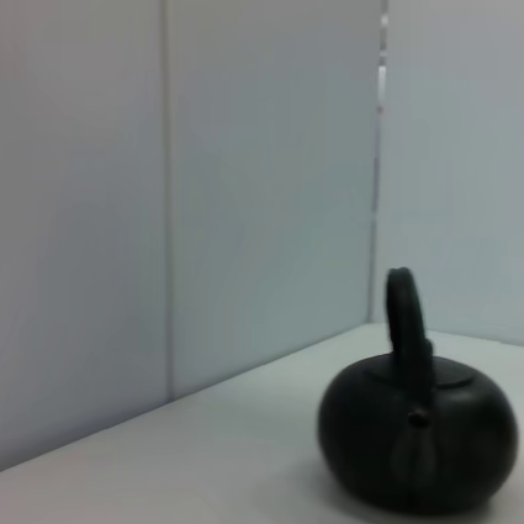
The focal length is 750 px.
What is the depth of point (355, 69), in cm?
87.4
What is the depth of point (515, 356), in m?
0.860
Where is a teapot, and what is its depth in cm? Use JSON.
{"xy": [417, 433], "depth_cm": 40.7}
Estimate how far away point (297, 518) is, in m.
0.482
